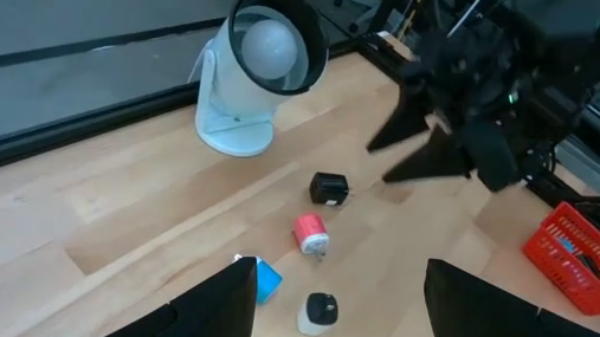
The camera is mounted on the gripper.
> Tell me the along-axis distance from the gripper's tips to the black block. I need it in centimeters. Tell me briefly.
Roughly 35.9 centimetres.
